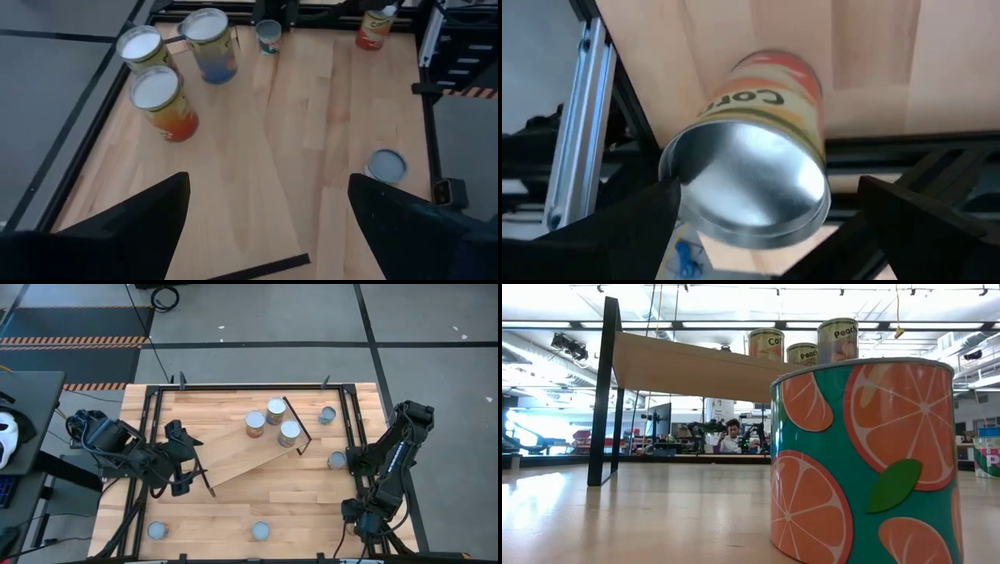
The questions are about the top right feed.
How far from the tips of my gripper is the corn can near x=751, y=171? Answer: 11 millimetres.
